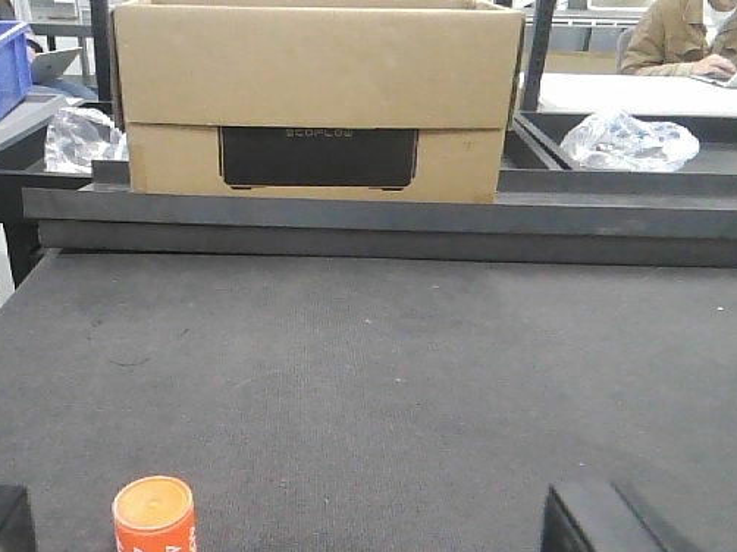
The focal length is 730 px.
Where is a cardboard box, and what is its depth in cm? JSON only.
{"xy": [306, 99], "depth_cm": 86.6}
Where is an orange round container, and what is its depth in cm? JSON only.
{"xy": [153, 510], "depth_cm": 41.7}
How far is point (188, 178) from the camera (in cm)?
91.5
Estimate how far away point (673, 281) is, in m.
0.891
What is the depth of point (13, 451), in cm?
59.1
